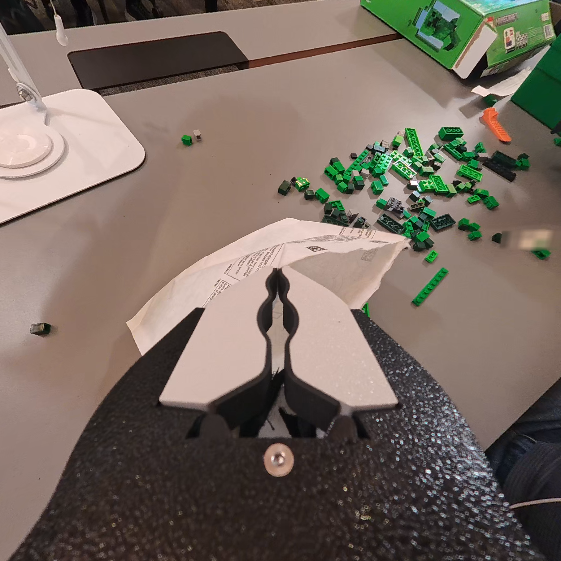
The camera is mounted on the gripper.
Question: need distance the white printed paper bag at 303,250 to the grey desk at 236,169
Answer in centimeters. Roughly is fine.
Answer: ~22 centimeters

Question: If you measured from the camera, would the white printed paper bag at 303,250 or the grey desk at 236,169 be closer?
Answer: the white printed paper bag

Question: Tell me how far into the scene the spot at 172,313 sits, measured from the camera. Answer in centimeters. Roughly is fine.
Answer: ~23 centimeters

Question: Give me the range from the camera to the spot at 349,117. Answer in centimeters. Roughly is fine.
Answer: ~40 centimeters

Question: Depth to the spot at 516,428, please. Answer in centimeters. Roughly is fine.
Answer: ~34 centimeters

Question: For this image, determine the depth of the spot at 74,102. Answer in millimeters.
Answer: ~327 millimeters

